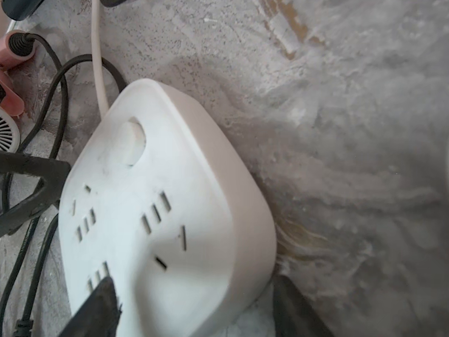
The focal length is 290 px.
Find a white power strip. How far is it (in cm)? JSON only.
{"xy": [166, 220], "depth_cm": 10.5}
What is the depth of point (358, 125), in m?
0.092
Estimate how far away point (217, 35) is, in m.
0.142
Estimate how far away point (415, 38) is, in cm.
8.6
